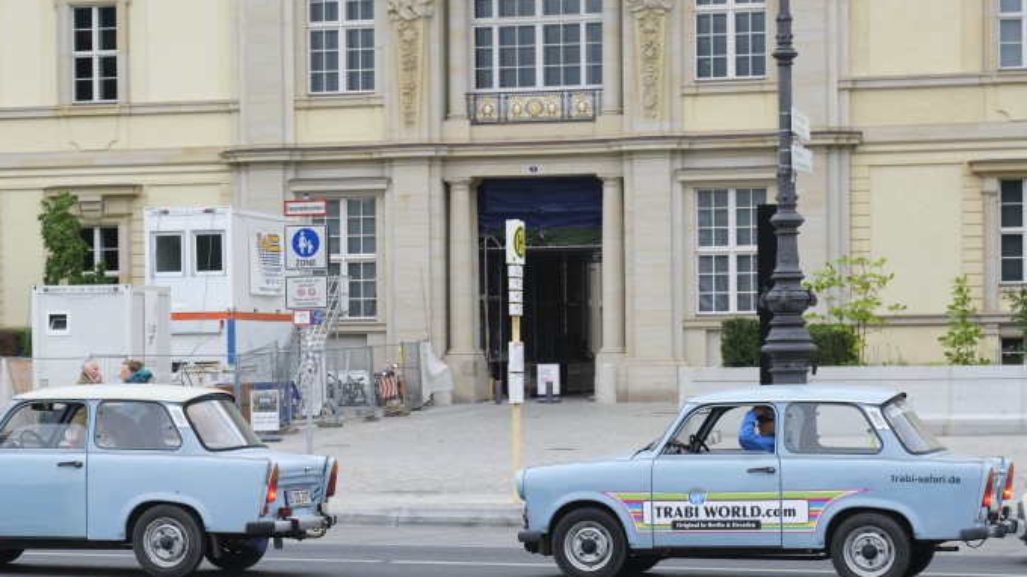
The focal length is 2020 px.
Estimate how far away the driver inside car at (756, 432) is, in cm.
1574.2
